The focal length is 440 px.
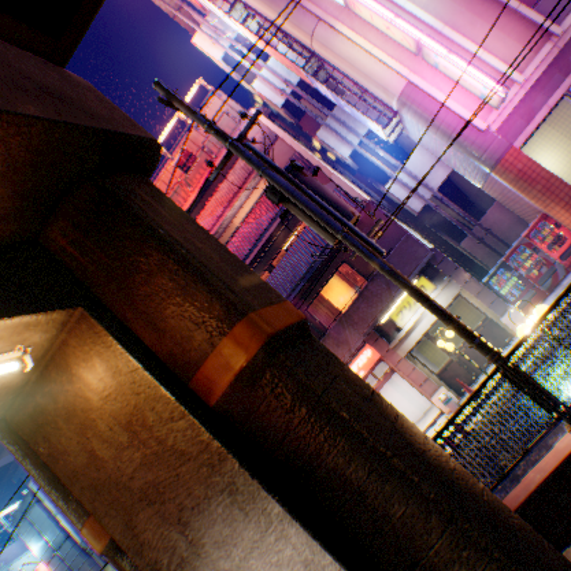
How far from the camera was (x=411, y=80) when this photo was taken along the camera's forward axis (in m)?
15.4

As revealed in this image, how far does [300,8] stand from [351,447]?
1801 centimetres

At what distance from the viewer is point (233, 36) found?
23440 mm

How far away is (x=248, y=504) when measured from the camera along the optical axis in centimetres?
414

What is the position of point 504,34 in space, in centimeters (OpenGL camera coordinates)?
(790, 905, -1442)

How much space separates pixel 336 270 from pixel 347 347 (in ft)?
10.7

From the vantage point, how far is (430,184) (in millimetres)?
20436

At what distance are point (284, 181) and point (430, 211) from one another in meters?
24.5

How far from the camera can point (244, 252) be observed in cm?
2026

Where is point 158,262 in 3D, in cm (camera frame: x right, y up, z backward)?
(-131, 26, -475)

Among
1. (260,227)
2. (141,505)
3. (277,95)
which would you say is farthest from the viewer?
(277,95)

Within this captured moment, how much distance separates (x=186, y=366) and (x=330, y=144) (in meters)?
19.5

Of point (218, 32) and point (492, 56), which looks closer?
point (492, 56)

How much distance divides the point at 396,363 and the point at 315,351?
12556 millimetres

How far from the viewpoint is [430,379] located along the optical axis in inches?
648

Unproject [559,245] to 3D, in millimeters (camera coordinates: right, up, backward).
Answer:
(10050, 1450, -15008)

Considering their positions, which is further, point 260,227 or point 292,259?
point 260,227

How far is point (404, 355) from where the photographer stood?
54.8 feet

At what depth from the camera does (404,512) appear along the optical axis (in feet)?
13.3

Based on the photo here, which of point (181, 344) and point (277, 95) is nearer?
point (181, 344)

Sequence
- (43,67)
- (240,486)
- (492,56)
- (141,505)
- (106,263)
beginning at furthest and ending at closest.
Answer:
1. (492,56)
2. (43,67)
3. (106,263)
4. (141,505)
5. (240,486)

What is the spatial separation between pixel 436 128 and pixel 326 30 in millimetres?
5905

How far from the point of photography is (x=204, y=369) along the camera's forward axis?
4563 mm
